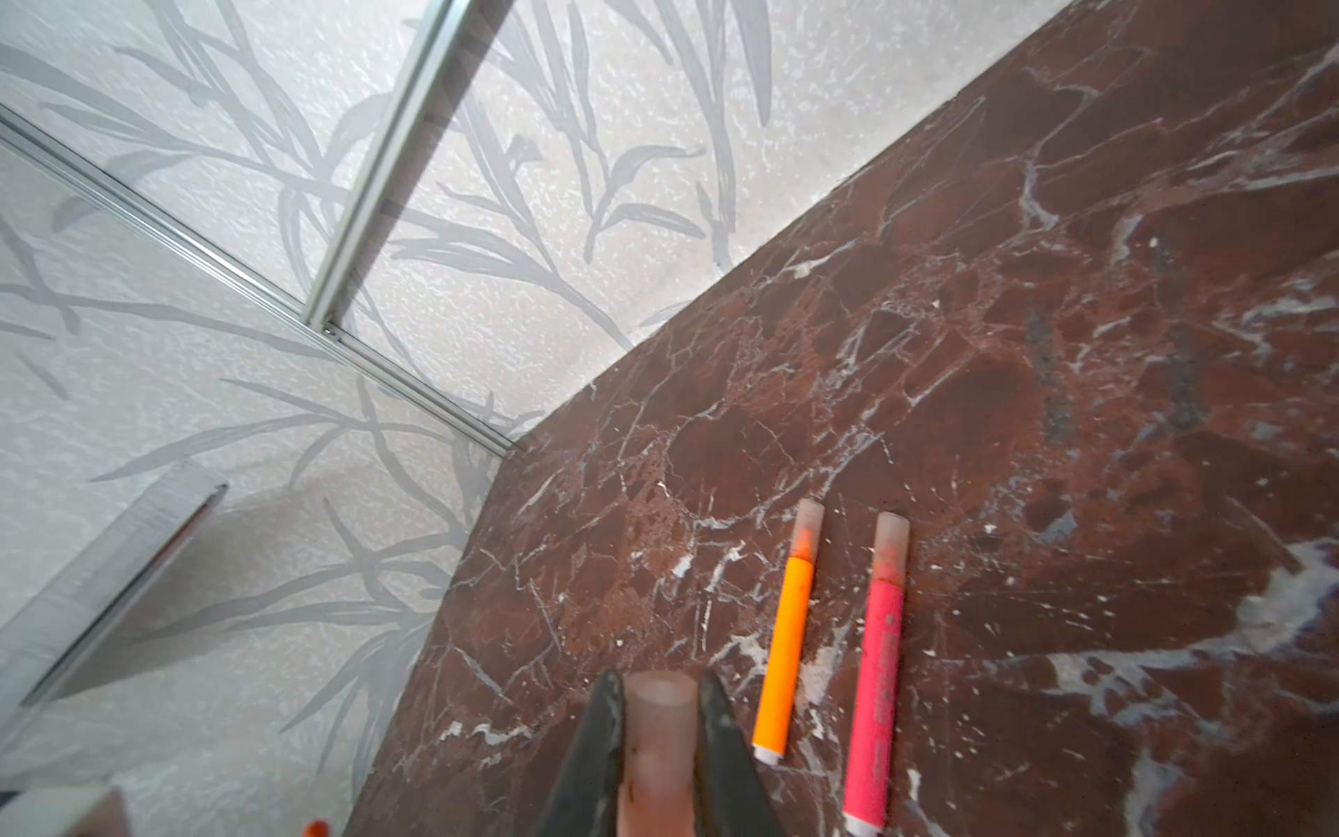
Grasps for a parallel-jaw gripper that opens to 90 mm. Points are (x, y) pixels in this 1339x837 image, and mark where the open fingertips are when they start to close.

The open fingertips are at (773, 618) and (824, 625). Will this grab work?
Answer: Yes

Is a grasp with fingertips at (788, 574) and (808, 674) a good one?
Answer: No

